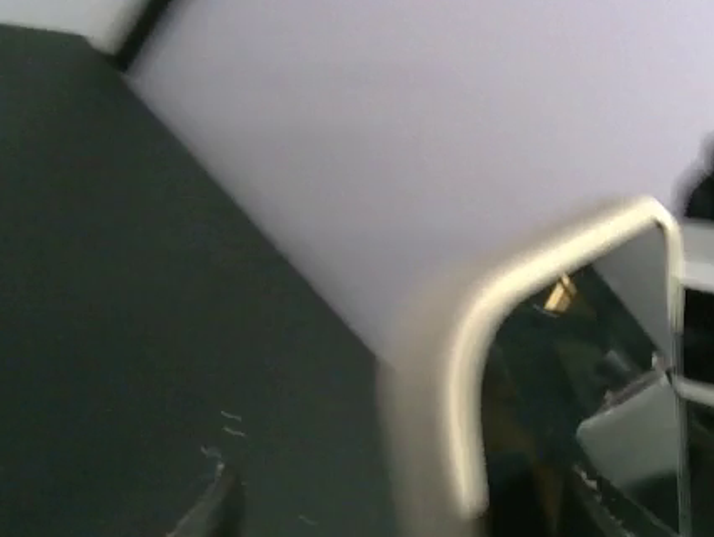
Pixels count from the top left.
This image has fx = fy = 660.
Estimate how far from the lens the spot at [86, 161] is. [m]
The spot at [86, 161] sits about 0.590 metres away.
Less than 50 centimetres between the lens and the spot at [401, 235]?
nope
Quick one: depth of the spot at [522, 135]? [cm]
Somewhere near 64.2 centimetres.
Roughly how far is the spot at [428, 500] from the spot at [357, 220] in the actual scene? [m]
Close to 0.662 metres.
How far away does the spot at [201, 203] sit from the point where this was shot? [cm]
Somewhere near 66.3 centimetres.
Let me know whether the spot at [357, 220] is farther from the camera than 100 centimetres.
nope
